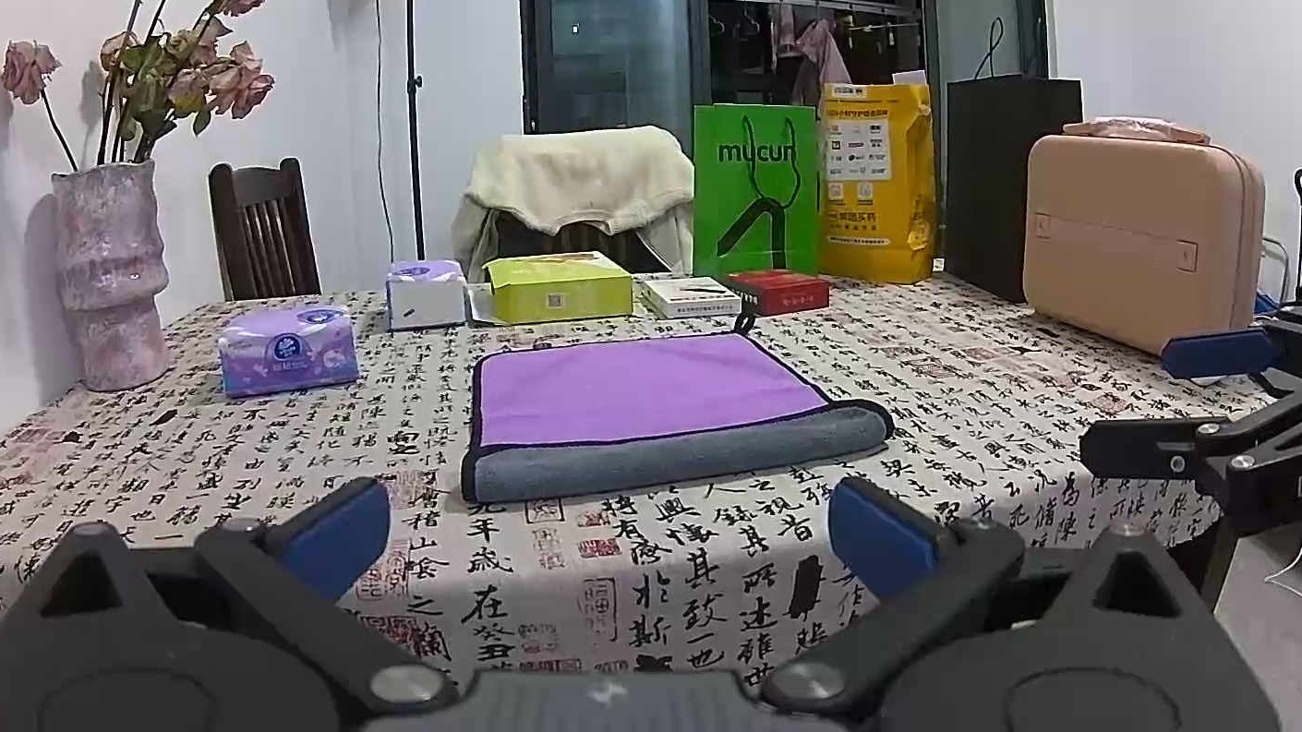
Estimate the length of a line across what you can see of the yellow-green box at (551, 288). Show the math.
Physical size ≈ 17.3 cm
Opposite edges: (491, 293), (632, 282)
Size in pixels = √((632 − 491)² + (293 − 282)²) = 141 px
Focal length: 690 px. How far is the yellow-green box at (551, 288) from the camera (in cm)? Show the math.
Depth = focal length × physical size / size in pixels = 690 × 17.3 / 141 = 84.7 cm
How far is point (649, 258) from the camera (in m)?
1.867
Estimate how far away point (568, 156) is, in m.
1.779
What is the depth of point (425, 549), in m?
0.364
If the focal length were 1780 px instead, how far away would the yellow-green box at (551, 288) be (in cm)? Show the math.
Depth = focal length × physical size / size in pixels = 1780 × 17.3 / 141 = 218.4 cm
